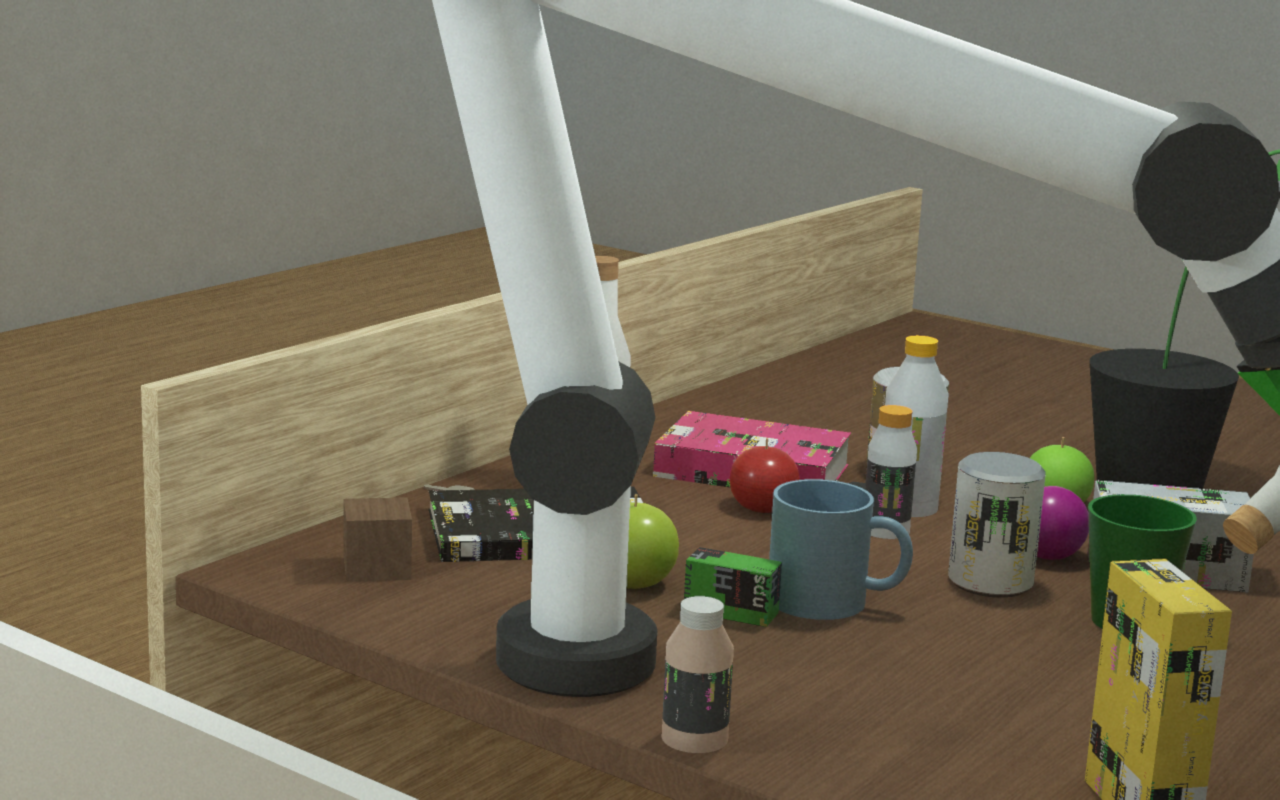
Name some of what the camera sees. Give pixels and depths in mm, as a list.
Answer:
- bottle [892,468]: 1823 mm
- can [996,524]: 1694 mm

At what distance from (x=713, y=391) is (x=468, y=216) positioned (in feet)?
12.965

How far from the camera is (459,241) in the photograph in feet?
19.678

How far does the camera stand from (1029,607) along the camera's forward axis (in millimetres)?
1699

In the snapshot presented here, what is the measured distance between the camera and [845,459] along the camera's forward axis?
2.034 meters

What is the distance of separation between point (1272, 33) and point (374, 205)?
2523 mm

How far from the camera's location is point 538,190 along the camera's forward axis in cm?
141.1

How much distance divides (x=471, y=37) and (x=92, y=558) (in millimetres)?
2297

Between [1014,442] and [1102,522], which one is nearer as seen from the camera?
[1102,522]

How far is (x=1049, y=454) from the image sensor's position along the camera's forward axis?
191.7 centimetres

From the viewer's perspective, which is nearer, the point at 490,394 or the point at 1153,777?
the point at 1153,777

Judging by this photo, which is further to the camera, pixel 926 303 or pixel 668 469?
pixel 926 303

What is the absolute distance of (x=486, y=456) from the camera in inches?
78.99

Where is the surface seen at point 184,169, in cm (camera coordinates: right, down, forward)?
(-118.1, -59.8, 517.8)

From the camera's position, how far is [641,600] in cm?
167.7

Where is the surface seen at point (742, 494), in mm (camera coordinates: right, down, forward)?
(96, 89, 1874)

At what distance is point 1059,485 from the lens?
6.245ft

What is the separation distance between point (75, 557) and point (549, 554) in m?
2.176
